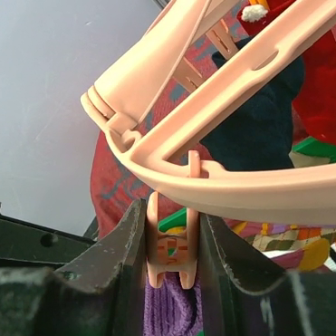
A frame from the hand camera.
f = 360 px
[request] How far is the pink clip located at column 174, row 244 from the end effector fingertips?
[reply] approximately 25 mm
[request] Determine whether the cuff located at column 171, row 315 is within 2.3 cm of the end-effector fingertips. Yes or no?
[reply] no
